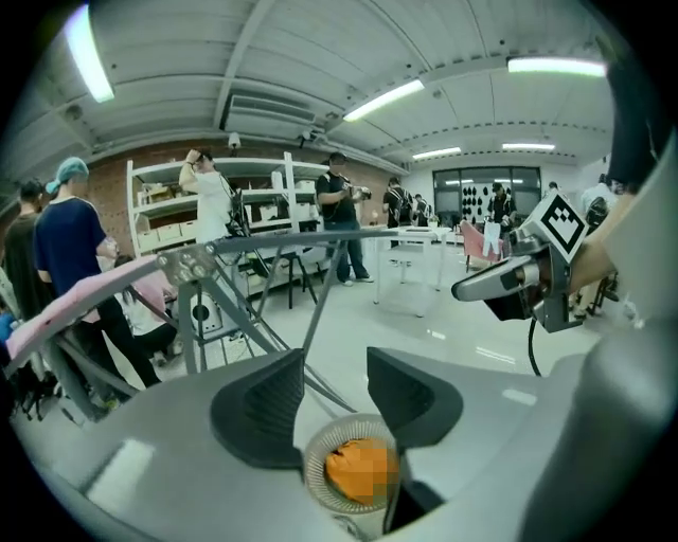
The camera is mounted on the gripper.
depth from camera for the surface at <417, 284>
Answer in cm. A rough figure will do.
From the lens, the surface at <417, 284> is about 206 cm away.
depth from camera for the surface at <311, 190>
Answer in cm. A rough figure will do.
From the lens, the surface at <311, 190> is about 228 cm away.
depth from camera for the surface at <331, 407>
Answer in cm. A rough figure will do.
From the lens, the surface at <331, 407> is about 71 cm away.
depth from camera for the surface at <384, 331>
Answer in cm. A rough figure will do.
From the lens, the surface at <384, 331> is about 127 cm away.
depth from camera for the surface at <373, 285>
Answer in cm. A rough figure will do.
From the lens, the surface at <373, 285> is about 220 cm away.
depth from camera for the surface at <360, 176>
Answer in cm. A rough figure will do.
From the lens, the surface at <360, 176> is about 377 cm away.
